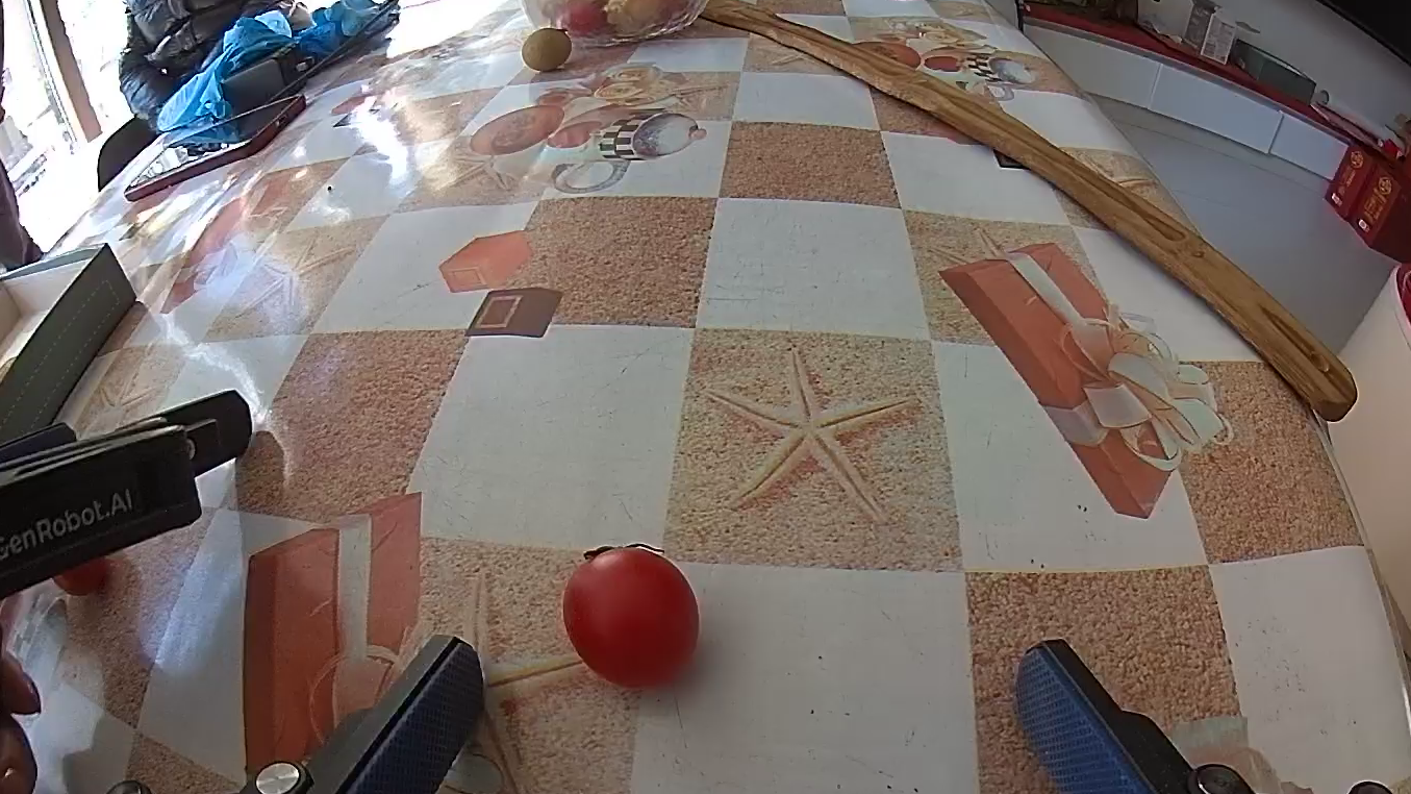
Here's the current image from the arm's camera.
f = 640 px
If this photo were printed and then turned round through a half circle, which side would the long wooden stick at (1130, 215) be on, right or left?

left

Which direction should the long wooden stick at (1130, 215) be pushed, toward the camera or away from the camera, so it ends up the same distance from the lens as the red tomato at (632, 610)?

toward the camera

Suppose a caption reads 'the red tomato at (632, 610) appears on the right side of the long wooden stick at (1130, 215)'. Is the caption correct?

no

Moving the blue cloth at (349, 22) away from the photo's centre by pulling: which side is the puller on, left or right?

left

